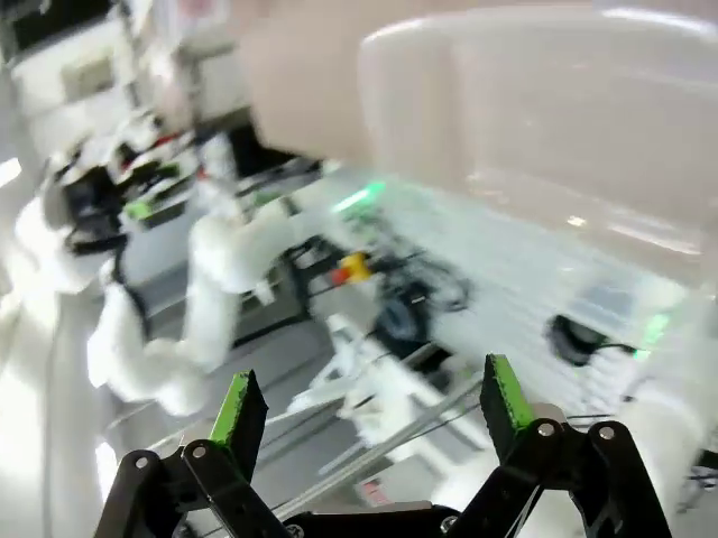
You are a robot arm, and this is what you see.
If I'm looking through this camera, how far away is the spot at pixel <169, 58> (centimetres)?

About 170.2 centimetres.

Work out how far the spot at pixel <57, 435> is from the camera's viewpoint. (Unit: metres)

About 2.185 metres.

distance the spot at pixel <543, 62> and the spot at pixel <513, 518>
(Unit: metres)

About 0.350 metres.

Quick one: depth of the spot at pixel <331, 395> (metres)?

About 1.167 metres.

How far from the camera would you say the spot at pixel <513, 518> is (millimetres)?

About 69 millimetres.

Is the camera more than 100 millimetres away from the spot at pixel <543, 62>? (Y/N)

Y.

